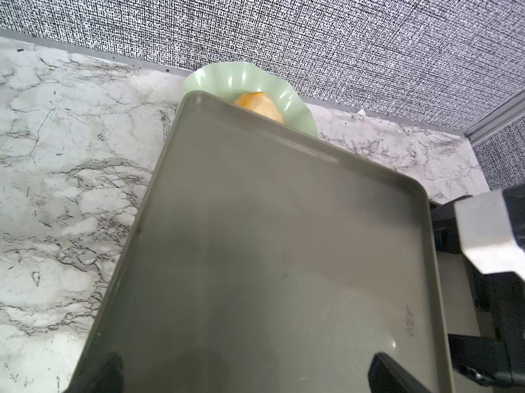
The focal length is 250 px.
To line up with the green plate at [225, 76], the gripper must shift left.
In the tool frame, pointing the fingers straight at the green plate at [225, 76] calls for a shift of 24 millimeters left and 99 millimeters up.
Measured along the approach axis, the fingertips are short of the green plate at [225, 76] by 401 millimeters.
